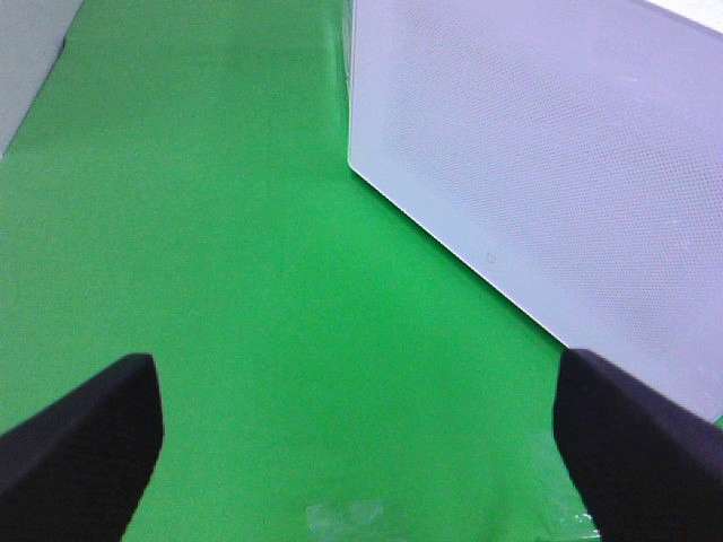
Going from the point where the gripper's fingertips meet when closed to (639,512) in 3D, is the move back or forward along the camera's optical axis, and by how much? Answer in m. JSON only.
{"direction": "back", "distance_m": 0.030}

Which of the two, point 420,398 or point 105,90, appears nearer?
point 420,398

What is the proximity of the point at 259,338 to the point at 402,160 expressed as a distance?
0.603 feet

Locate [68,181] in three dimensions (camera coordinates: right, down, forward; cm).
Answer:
(-27.0, -6.0, 52.1)

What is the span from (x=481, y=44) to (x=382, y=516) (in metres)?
0.293

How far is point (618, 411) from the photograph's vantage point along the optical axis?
0.097 meters

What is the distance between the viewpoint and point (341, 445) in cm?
36.9

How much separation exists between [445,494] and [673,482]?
295 mm

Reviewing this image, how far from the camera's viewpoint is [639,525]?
3.59 inches

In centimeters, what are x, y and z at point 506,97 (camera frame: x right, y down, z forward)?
(9.0, -9.1, 34.4)

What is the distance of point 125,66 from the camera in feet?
2.118

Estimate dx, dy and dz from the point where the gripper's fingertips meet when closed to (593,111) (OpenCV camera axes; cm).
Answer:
(12.6, -10.5, 18.2)

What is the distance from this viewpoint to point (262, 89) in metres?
0.623

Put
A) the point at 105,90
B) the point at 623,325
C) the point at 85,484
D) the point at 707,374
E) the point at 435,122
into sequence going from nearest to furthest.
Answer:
the point at 85,484, the point at 707,374, the point at 623,325, the point at 435,122, the point at 105,90

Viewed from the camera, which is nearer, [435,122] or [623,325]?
[623,325]

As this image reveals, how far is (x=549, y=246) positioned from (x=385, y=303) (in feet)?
0.437

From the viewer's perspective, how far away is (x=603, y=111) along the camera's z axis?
0.298m

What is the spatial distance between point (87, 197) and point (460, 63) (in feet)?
1.156

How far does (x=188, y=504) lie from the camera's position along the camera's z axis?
0.343 m

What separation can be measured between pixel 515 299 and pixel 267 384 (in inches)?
7.86

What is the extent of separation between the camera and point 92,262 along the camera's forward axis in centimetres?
46.0

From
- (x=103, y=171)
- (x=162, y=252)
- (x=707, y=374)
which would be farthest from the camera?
(x=103, y=171)

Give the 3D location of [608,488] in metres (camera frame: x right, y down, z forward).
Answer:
(0.045, 0.043, 0.101)

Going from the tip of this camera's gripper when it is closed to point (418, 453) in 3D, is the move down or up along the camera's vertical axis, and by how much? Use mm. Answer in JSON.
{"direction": "down", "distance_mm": 104}

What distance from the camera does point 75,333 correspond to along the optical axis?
417 mm

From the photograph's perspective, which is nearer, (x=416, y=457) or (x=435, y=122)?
(x=416, y=457)

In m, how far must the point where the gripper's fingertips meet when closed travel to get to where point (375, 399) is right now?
0.280
